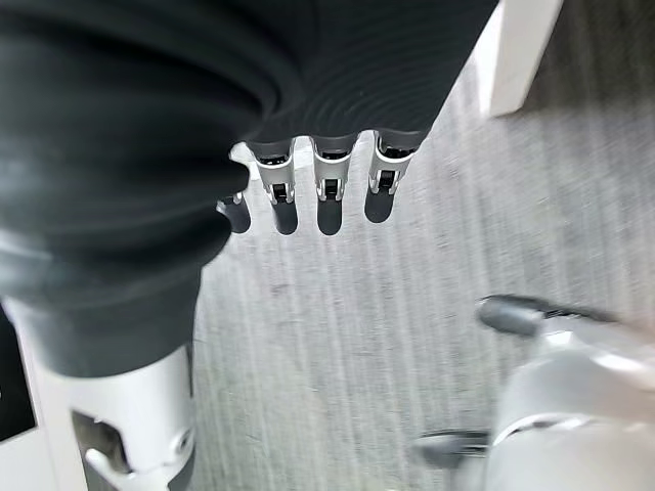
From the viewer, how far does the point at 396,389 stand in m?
0.668

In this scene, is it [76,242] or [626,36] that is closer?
[76,242]

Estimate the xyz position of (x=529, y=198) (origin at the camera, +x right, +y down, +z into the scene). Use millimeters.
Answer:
(367, -107, 548)

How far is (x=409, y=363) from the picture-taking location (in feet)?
2.140

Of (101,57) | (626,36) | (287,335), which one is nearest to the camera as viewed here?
(101,57)

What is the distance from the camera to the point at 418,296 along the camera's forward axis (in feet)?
2.098

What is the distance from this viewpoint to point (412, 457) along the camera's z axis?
65.5cm

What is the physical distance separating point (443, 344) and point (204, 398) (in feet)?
2.304

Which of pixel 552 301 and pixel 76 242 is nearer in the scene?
pixel 76 242

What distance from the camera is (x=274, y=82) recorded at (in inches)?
2.43

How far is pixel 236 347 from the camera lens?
883 mm

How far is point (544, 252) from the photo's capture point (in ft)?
1.771

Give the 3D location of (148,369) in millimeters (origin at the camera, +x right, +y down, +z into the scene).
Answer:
(-33, 22, 66)

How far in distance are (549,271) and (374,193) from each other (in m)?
0.514

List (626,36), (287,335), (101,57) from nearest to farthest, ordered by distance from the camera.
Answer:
(101,57), (626,36), (287,335)

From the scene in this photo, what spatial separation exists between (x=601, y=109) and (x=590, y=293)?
0.287 meters

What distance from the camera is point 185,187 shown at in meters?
0.055

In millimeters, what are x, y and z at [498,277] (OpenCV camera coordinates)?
(329, 27, 572)

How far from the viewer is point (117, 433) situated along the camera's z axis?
0.065 m

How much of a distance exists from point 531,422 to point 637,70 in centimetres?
58.8

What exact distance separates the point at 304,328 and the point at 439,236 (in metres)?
0.370

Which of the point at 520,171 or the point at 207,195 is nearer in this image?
the point at 207,195

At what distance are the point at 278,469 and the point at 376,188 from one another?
875mm
